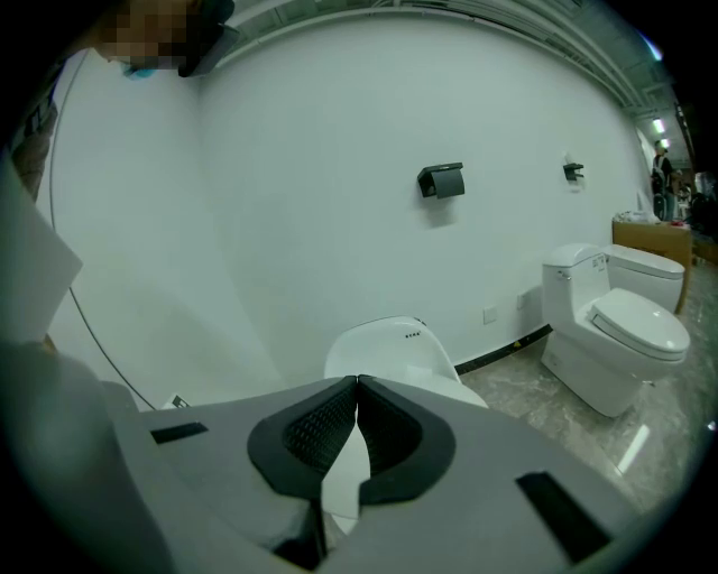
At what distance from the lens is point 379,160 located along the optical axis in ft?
2.063

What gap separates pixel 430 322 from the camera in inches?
31.39

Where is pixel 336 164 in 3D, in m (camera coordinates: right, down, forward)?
(-0.107, -0.548, 0.642)

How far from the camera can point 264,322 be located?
0.850 metres

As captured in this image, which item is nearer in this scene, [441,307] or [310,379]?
[441,307]

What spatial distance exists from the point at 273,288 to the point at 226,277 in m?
0.295

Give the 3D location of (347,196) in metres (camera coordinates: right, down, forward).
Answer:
(-0.057, -0.398, 0.677)

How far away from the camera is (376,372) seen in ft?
1.714

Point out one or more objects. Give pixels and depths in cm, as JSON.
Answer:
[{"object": "wall", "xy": [511, 241], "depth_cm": 67.0}, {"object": "toilet", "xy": [393, 336], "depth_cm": 51.1}, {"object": "black holder", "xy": [441, 181], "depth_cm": 55.0}]

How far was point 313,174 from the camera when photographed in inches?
25.87

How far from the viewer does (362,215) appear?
0.694m

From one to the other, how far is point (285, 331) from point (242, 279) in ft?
1.182

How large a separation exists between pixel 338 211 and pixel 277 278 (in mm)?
432

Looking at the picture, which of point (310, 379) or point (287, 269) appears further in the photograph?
point (310, 379)

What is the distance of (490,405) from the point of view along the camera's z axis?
613 millimetres

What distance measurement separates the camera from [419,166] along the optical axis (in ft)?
2.048

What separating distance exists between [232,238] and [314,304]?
56.4cm

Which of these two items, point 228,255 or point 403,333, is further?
point 228,255
